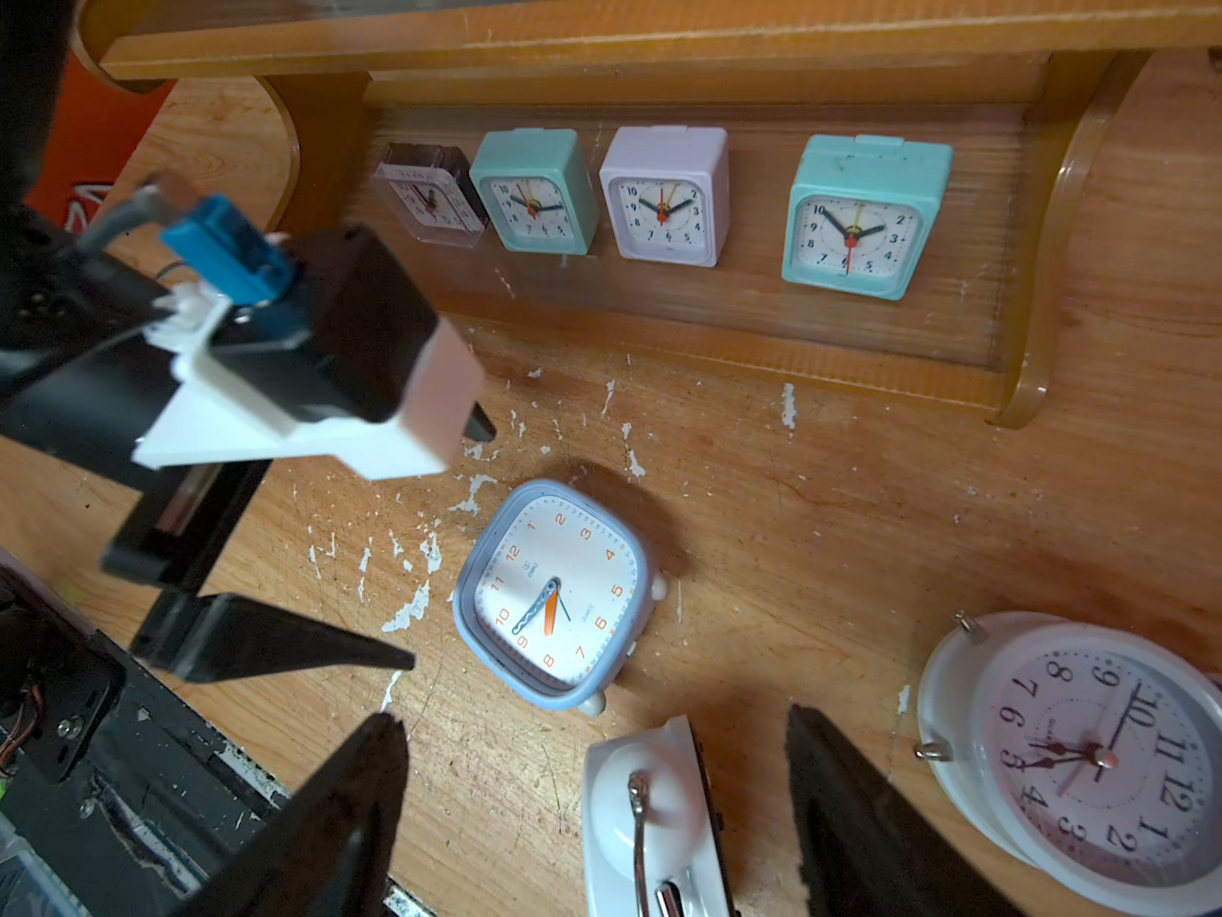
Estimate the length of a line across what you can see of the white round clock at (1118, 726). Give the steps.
Real size ≈ 8.4 cm
Opposite edges: (1037, 866), (1163, 649)
Apparent size = √((1163 - 1037)² + (866 - 649)²) = 251 px
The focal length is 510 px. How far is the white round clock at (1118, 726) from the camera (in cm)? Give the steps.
Distance from the camera = focal length · real size / apparent size = 510 · 8.4 / 251 = 17.1 cm
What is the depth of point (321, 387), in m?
0.122
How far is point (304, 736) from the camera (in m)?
0.306
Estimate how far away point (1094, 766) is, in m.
0.177
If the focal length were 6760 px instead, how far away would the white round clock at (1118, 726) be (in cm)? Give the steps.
Distance from the camera = focal length · real size / apparent size = 6760 · 8.4 / 251 = 226.2 cm
